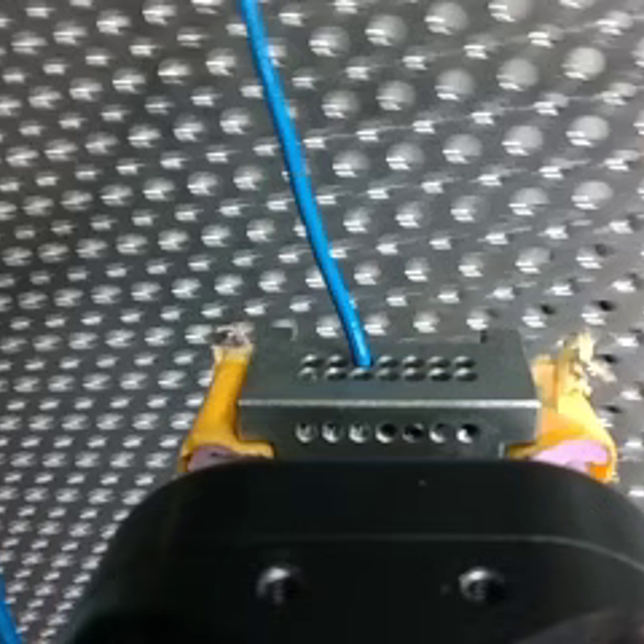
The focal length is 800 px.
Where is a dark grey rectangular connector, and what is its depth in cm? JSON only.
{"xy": [444, 401], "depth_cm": 11.7}
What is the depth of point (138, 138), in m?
0.300
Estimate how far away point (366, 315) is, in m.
0.298
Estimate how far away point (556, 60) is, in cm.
24.1
